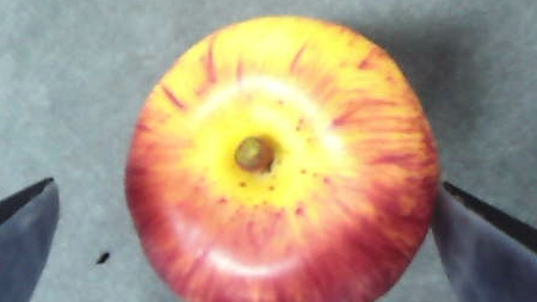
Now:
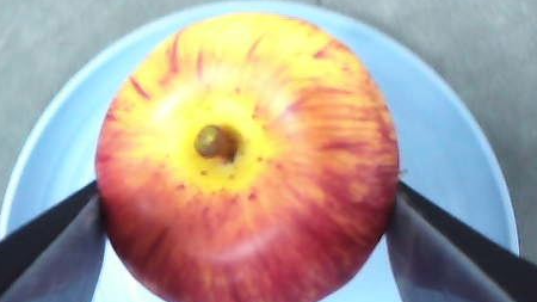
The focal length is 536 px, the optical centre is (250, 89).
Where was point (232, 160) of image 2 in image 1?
moved
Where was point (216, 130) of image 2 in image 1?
moved
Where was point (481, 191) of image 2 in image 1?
out of view
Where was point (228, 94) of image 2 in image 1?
moved
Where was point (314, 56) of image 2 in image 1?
moved
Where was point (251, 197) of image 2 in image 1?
moved
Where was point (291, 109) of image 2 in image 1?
moved
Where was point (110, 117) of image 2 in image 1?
moved
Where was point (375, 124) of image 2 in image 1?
moved
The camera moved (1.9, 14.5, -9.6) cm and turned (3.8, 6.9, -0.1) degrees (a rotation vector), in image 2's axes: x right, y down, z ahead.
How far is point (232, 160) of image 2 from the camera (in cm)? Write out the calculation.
In image 1: it moved, so can't triangulate
Depth by eye ≈ 11.3 cm
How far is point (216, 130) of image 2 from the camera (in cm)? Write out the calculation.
In image 1: it moved, so can't triangulate
Depth by eye ≈ 11.1 cm
